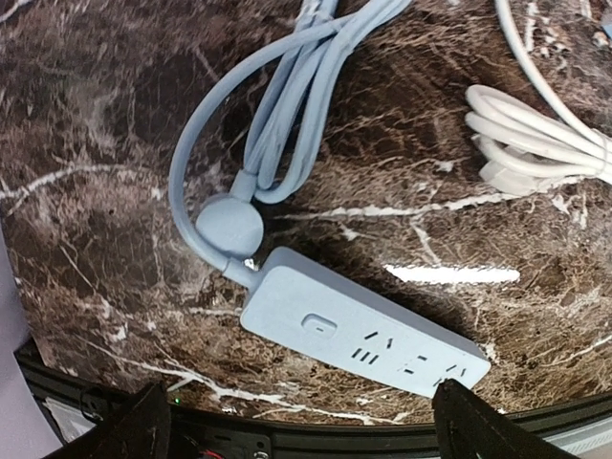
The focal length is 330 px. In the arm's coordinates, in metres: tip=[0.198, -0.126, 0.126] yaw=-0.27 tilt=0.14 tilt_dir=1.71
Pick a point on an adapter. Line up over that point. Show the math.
Adapter: pixel (302, 306)
Where the gripper would land: (312, 300)
Gap right in the picture: about -0.004 m
Gap up in the picture: about -0.003 m
Picture right, in the arm's axes = (cos(yaw), sin(yaw)) = (cos(-0.27), sin(-0.27)) = (0.964, -0.267)
Picture up, in the arm's axes = (-sin(yaw), cos(yaw)) = (0.267, 0.964)
Move = gap right * picture right + gap up * picture up = -0.004 * (0.964, -0.267) + (-0.003) * (0.267, 0.964) = (-0.005, -0.002) m
Goal = tip + move = (0.198, -0.126) + (-0.005, -0.002) = (0.193, -0.128) m
Distance to move = sqrt((-0.005)^2 + (-0.002)^2) = 0.005 m
Lined up to begin with (within 0.02 m)? 0.005 < 0.02, so yes
